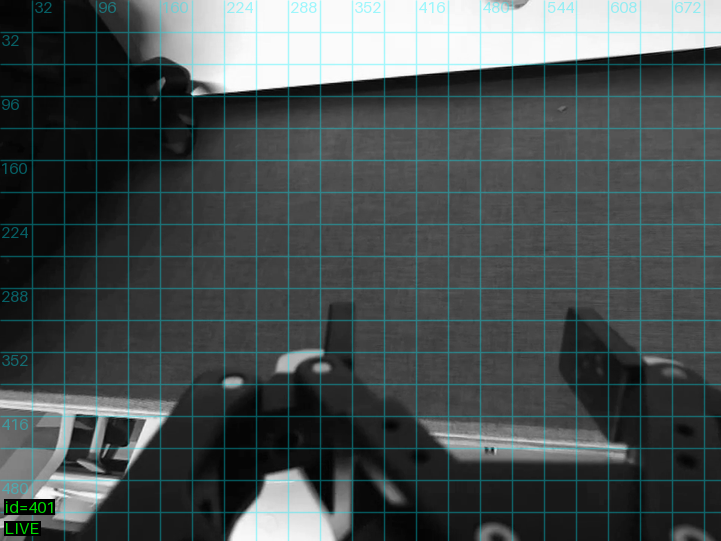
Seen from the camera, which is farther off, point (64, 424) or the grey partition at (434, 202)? point (64, 424)
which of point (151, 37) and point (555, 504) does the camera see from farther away point (151, 37)
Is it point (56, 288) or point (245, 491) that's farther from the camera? point (56, 288)
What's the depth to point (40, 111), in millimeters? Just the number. 565
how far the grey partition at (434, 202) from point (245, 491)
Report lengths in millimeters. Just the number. 458
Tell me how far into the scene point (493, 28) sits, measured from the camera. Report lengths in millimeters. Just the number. 574
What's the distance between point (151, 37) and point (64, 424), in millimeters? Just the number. 2603
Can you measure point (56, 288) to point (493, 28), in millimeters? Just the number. 536
